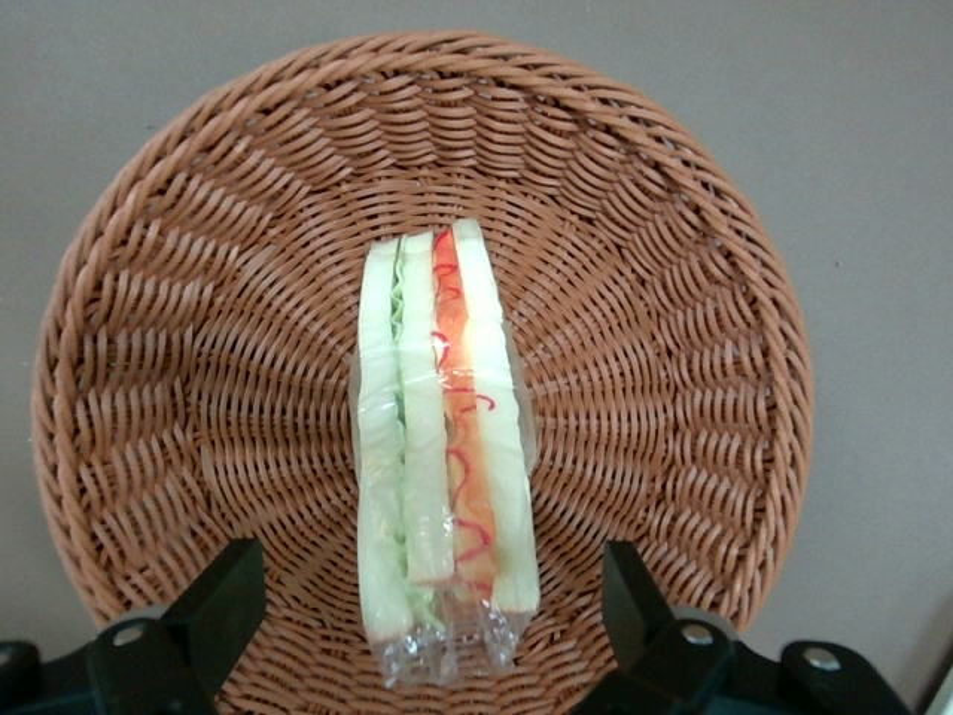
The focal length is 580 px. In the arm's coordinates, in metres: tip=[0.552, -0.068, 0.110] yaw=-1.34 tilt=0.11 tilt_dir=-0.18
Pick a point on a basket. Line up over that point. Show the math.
Basket: pixel (194, 425)
Spot straight below the gripper: (437, 550)
Error right in the picture ≈ -0.111 m
Error up in the picture ≈ 0.020 m
Picture right, in the arm's axes = (cos(yaw), sin(yaw)) = (cos(-1.34), sin(-1.34)) = (0.229, -0.973)
Picture up, in the arm's axes = (-sin(yaw), cos(yaw)) = (0.973, 0.229)
Move = error right * picture right + error up * picture up = -0.111 * (0.229, -0.973) + 0.020 * (0.973, 0.229) = (-0.006, 0.113) m
Goal = tip + move = (0.552, -0.068) + (-0.006, 0.113) = (0.546, 0.045) m
Distance to move = sqrt((-0.006)^2 + 0.113^2) = 0.113 m
Lined up before moving (within 0.02 m)? 0.113 >= 0.02, so no
